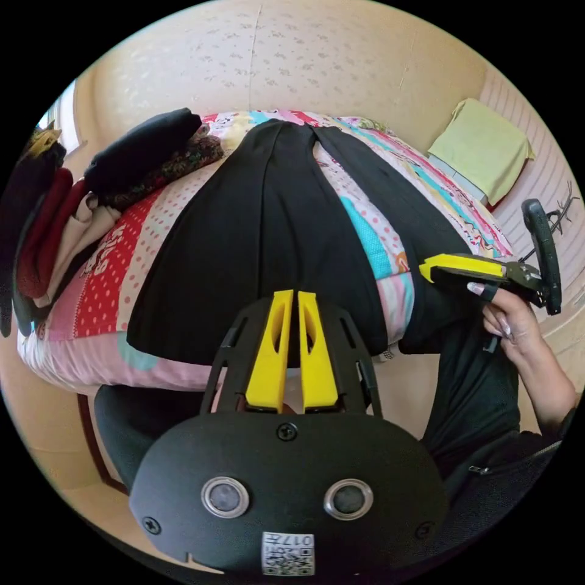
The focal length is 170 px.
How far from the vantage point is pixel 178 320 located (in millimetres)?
164

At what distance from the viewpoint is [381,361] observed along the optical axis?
0.804 meters

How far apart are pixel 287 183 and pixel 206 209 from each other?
0.157 m

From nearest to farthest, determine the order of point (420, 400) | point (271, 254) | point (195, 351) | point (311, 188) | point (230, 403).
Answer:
point (230, 403)
point (195, 351)
point (271, 254)
point (311, 188)
point (420, 400)

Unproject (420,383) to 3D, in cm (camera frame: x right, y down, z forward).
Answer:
(75.2, 50.6, 78.6)

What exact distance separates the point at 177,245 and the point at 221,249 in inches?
2.58

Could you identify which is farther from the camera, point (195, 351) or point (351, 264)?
point (351, 264)

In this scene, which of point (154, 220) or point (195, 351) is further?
point (154, 220)

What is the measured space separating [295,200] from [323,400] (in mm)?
284

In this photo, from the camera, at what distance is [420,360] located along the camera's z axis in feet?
2.761

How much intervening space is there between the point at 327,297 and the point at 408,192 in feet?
1.371

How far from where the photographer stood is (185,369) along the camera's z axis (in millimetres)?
168

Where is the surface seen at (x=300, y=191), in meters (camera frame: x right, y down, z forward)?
(0.012, -0.190, 0.272)

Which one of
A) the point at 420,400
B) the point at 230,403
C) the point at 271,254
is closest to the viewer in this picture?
the point at 230,403

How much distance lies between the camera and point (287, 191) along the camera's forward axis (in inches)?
10.58

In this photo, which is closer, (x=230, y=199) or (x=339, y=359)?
(x=339, y=359)

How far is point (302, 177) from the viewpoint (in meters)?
0.300

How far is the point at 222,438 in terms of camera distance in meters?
0.042

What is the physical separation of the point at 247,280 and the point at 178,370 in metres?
0.137

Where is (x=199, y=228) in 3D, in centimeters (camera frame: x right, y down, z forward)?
(-13.4, -9.9, 21.1)

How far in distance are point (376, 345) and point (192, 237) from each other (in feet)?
0.911

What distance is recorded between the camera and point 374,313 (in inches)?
7.65

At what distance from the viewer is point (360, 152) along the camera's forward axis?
1.530ft
